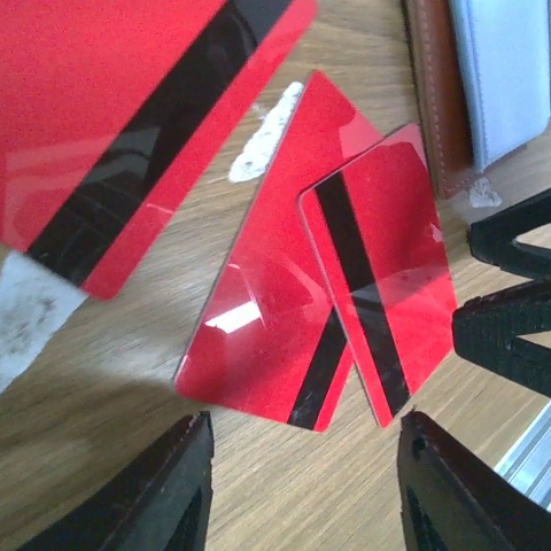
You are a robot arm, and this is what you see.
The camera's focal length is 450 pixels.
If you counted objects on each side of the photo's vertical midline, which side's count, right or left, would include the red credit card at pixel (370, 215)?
Right
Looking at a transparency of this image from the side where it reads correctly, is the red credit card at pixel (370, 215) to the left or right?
Right
